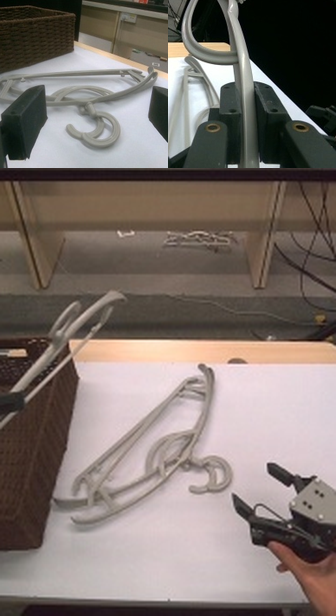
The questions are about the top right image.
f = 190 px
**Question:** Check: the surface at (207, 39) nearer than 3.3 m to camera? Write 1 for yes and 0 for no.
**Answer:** 1

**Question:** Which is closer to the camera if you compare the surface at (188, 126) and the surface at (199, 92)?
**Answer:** surface at (188, 126)

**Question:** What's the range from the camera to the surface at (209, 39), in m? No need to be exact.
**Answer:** 1.6

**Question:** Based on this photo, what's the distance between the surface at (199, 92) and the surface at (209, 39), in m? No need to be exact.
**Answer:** 1.2

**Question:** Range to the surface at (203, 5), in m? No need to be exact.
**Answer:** 1.5

